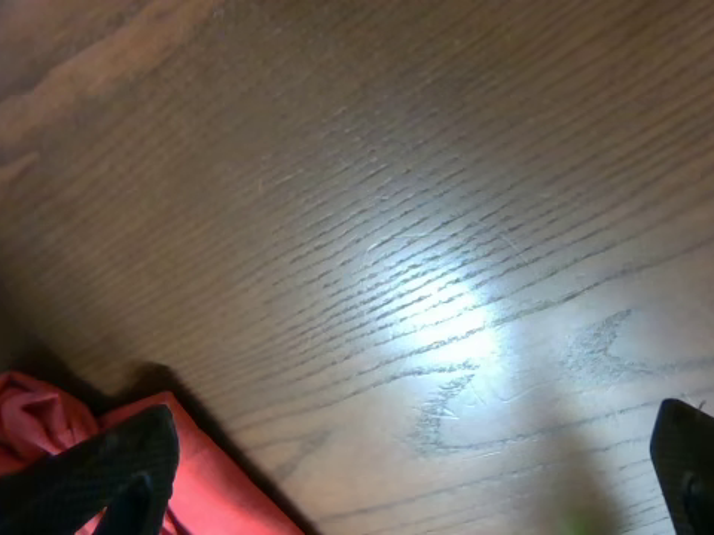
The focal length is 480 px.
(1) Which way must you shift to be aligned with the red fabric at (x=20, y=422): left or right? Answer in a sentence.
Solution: I'd say left.
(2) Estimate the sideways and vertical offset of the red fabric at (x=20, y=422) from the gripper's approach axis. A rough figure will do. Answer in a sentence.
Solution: You'd move 19 centimetres to the left and 9 centimetres down.
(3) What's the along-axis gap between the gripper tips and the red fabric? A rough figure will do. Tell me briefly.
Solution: Approximately 10 centimetres.
